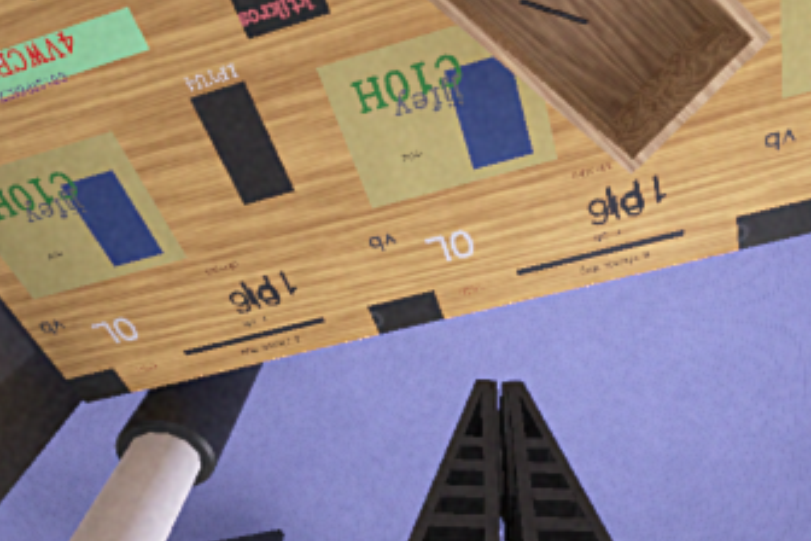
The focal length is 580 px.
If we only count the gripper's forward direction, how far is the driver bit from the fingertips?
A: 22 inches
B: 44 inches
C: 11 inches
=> C: 11 inches
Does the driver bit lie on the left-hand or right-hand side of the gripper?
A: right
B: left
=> A: right
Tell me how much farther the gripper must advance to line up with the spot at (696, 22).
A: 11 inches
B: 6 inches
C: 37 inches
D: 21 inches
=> A: 11 inches
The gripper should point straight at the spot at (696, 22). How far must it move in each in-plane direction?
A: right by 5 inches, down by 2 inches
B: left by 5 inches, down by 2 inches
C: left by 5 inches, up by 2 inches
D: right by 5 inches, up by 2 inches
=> D: right by 5 inches, up by 2 inches
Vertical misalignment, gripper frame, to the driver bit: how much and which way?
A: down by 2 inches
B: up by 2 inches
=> B: up by 2 inches
